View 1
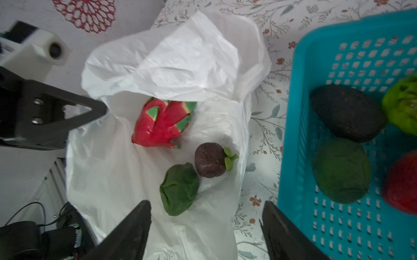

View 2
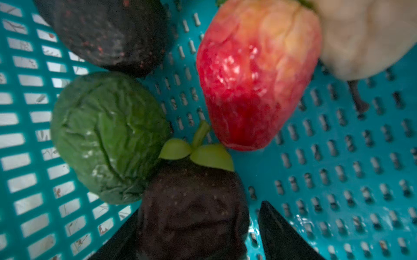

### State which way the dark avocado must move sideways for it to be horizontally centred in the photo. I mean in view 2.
Right.

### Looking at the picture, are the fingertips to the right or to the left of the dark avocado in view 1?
Left.

